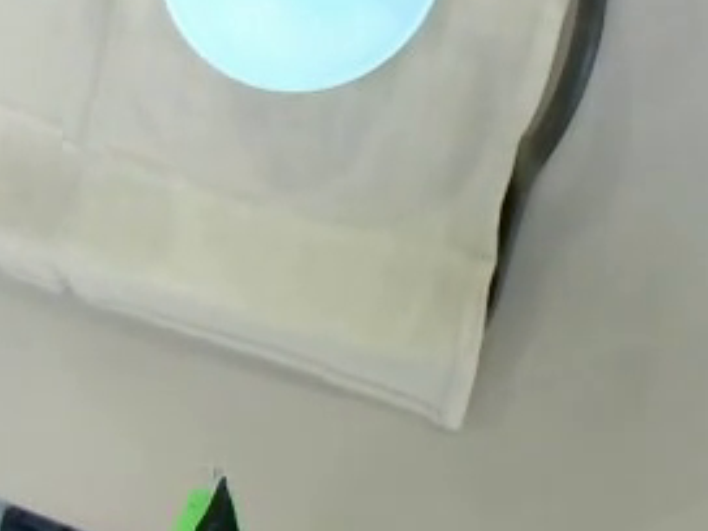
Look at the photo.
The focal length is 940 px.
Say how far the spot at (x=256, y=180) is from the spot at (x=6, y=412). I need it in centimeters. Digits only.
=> 20.1
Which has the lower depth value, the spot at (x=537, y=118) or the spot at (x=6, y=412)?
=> spot at (x=537, y=118)
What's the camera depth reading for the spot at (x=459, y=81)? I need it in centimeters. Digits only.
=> 38.9
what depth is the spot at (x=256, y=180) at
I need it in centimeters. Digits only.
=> 41.6
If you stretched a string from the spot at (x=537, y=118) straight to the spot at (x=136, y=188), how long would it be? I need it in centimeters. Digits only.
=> 18.3
